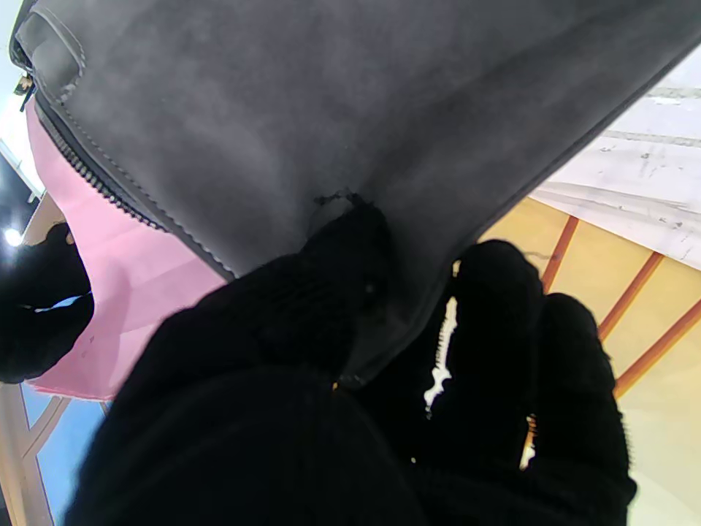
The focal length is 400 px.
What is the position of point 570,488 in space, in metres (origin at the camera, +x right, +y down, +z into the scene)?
(0.051, 0.052, 0.092)

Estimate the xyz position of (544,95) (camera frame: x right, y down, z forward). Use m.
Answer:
(0.055, -0.048, 0.115)

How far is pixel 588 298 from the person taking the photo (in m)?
0.45

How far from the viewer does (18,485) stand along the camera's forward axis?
827 mm

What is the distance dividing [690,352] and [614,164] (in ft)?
0.73

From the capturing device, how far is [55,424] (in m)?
0.83

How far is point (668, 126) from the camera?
25.2cm

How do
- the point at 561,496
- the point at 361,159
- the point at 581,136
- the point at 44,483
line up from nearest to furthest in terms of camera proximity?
the point at 561,496 < the point at 581,136 < the point at 361,159 < the point at 44,483

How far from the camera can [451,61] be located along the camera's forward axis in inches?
5.04

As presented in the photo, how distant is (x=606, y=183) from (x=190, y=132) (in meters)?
0.37

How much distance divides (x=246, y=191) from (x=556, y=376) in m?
0.12

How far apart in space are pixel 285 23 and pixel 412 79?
0.05 meters

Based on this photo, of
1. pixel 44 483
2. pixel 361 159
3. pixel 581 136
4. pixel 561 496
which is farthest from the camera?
pixel 44 483

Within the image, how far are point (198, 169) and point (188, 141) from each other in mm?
12

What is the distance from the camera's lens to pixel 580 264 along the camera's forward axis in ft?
1.53

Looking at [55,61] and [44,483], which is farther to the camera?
[44,483]

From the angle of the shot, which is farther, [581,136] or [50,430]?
[50,430]

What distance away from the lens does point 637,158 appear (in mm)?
304

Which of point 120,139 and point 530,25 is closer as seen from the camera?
point 530,25

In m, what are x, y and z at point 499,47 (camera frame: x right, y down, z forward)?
(0.045, -0.066, 0.123)

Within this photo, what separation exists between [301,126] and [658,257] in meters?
0.48

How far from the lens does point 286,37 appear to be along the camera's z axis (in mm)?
144

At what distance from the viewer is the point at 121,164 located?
0.16 m
